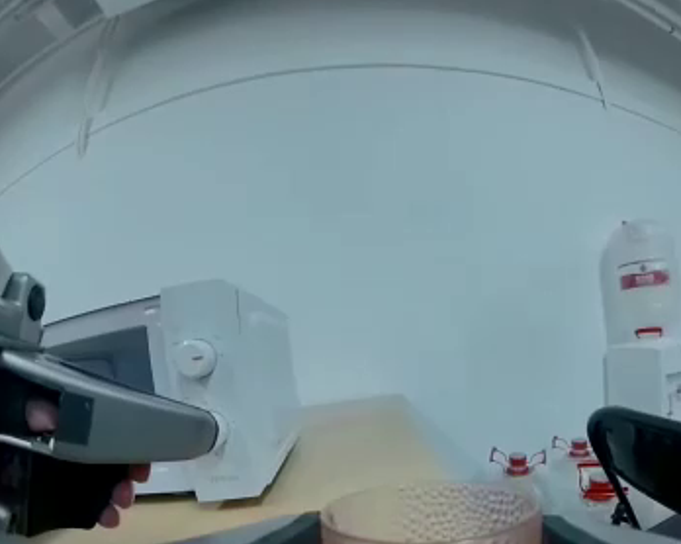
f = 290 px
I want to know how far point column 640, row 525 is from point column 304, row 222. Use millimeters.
~1323 mm.
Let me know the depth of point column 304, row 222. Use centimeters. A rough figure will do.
~108 cm.
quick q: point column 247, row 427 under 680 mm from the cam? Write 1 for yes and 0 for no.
1
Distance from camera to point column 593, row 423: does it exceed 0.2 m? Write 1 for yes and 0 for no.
1
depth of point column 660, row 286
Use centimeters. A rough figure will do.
~66 cm.
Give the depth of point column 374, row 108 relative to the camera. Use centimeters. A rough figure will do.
~118 cm.
